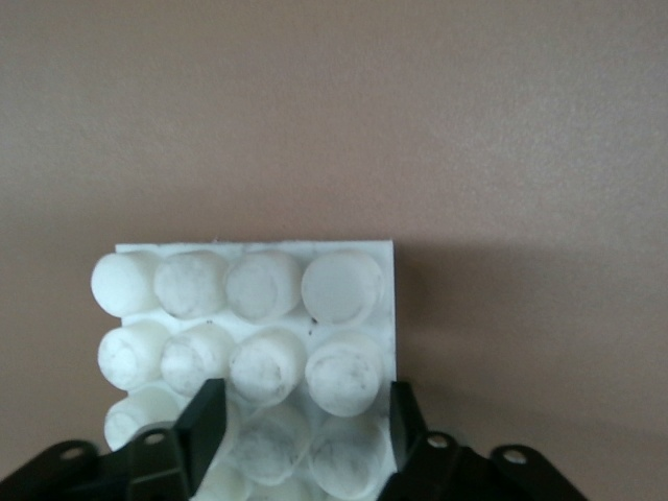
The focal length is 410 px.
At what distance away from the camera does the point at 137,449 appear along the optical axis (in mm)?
108

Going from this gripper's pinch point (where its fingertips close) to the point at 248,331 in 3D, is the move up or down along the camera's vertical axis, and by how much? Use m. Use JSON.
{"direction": "up", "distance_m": 0.028}

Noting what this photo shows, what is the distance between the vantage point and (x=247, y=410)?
16.0 centimetres

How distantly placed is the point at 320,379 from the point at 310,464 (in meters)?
0.034

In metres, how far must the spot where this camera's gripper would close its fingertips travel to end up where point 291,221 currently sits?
0.073

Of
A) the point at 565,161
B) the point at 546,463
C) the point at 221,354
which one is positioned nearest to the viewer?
the point at 546,463

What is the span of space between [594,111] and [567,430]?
11.1cm

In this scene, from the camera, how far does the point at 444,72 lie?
0.144 meters

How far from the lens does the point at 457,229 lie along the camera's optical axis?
148 mm

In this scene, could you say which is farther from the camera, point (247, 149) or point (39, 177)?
point (39, 177)

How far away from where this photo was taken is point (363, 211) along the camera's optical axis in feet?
0.516

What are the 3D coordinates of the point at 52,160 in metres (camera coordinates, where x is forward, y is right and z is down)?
(0.204, -0.145, -0.047)

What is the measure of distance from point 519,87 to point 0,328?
28.8 centimetres

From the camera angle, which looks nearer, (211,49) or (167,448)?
(167,448)

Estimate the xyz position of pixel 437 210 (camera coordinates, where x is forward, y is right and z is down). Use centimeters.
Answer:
(14.9, 3.7, -1.5)

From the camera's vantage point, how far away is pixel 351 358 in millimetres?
140

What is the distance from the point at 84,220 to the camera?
0.660 feet

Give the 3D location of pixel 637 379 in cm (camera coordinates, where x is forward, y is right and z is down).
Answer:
(13.6, 10.2, 4.3)

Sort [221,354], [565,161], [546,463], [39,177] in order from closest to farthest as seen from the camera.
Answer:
[546,463]
[565,161]
[221,354]
[39,177]

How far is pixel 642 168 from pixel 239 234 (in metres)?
0.150

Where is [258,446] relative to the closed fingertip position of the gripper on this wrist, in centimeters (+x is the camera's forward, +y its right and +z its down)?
(-1.4, -1.8, 1.3)

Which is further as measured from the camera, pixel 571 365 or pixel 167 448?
pixel 571 365

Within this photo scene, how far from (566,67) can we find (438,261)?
7.8 cm

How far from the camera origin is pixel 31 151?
0.680 ft

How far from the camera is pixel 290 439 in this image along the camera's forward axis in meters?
0.149

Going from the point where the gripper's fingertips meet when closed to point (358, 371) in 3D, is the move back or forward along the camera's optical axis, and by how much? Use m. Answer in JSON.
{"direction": "back", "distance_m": 0.025}

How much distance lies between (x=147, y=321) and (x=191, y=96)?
100mm
